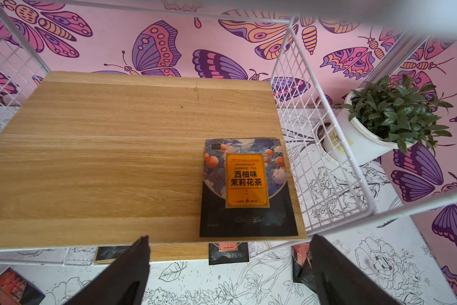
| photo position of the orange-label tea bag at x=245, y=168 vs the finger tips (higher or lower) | Higher |
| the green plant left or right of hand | Right |
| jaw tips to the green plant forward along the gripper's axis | 28.0 cm |
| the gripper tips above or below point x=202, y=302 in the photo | Above |
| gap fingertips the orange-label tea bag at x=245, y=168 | 8.0 cm |
